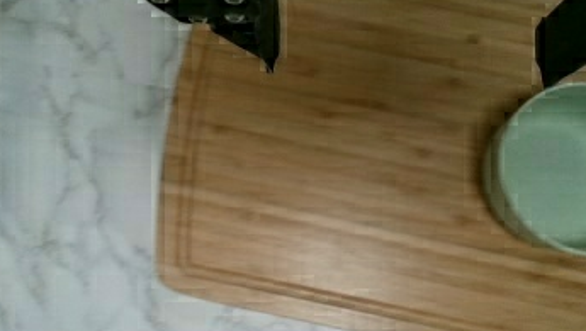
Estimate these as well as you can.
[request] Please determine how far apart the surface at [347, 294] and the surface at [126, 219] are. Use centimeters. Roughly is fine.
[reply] Straight-line distance, the surface at [347, 294] to the surface at [126, 219]: 17 cm.
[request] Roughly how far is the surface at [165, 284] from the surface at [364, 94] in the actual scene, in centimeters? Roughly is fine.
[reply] The surface at [364, 94] lies at a distance from the surface at [165, 284] of about 20 cm.
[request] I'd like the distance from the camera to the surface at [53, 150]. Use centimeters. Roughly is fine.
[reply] The surface at [53, 150] has a depth from the camera of 41 cm.
